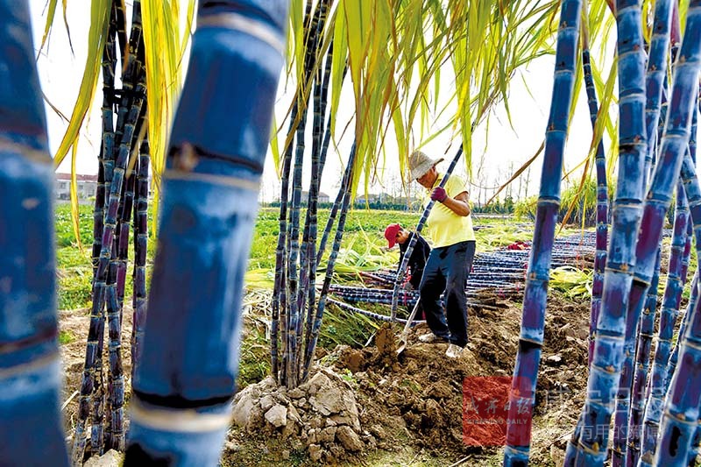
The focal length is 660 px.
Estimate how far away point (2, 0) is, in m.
1.876
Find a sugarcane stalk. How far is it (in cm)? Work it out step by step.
Location: (600, 196)
Edges: (584, 28), (590, 364)
Size in the image = √((590 − 584)² + (364 − 28)²) = 336 px
Physical size ≈ 148.0 cm
Depth = focal length × physical size / size in the image = 660 × 148.0 / 336 = 290.7 cm
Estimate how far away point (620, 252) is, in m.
2.211
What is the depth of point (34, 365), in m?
1.898
